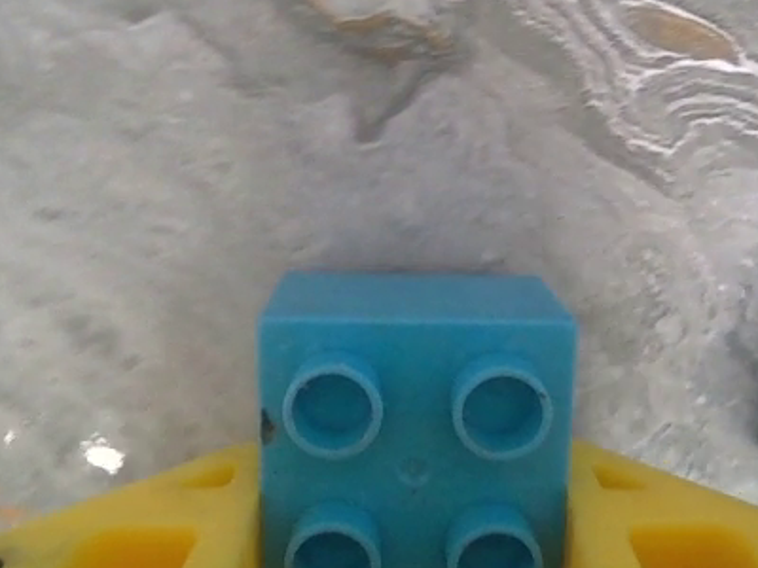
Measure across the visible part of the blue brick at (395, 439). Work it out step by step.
True span ~ 3.1 cm
Opposite edges: (263, 438), (570, 442)
Span in the image = sqrt((570 - 263)**2 + (442 - 438)**2) = 307 px
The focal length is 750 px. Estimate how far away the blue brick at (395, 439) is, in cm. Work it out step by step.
Distance = focal length * true span / span in the image = 750 * 3.1 / 307 = 7.6 cm
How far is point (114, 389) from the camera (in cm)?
9.6
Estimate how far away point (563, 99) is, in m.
0.095
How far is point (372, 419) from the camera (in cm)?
7.2
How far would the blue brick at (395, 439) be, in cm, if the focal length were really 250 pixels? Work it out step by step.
Distance = focal length * true span / span in the image = 250 * 3.1 / 307 = 2.5 cm
